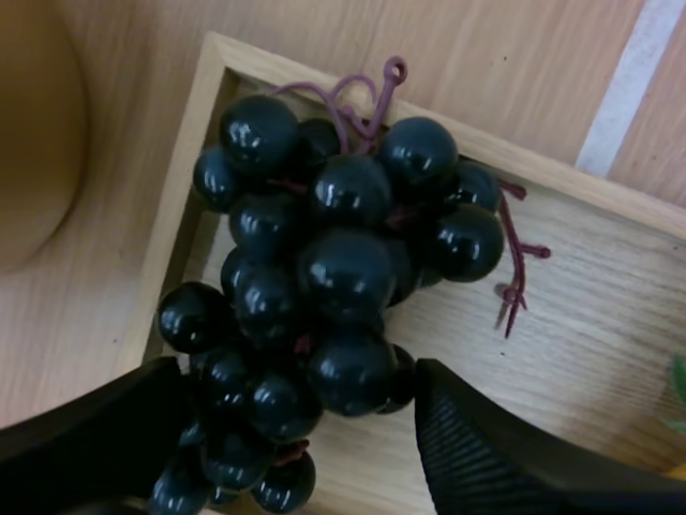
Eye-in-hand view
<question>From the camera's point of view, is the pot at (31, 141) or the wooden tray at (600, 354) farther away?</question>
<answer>the wooden tray</answer>
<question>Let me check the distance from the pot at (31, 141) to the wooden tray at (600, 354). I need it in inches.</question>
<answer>approx. 7.7in</answer>
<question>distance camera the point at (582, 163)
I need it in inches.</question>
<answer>approx. 5.7in</answer>
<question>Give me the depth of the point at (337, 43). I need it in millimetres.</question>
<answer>approx. 142mm</answer>
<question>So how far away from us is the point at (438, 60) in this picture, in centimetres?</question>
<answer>approx. 14.1cm</answer>
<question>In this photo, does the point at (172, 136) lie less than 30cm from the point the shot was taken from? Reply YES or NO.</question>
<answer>YES</answer>
